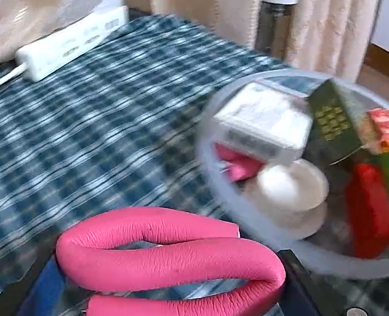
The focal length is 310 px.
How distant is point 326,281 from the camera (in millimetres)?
179

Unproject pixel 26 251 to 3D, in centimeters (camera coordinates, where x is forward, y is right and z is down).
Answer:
(18.5, -11.7, 6.6)

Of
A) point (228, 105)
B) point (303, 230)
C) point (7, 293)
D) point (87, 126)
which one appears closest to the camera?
point (7, 293)

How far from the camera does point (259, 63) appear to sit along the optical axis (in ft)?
1.24

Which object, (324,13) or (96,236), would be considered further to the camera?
(324,13)

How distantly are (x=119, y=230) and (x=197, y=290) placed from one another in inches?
3.59

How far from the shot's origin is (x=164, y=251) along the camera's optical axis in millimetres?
102

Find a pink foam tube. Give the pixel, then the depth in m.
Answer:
(166, 269), 0.099 m

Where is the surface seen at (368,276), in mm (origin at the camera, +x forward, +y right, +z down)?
(147, 103, 67)

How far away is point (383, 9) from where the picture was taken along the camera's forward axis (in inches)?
74.08

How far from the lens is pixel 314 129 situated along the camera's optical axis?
0.23m

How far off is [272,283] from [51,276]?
78 millimetres

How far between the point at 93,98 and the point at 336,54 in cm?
115.3

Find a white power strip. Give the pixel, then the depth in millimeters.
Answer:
[77, 41], 378 millimeters

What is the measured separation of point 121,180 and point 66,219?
53 millimetres

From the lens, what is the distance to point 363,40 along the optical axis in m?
1.20

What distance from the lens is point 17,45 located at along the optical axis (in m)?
0.33

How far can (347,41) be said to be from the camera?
120.9 cm

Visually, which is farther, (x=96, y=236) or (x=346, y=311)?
(x=96, y=236)
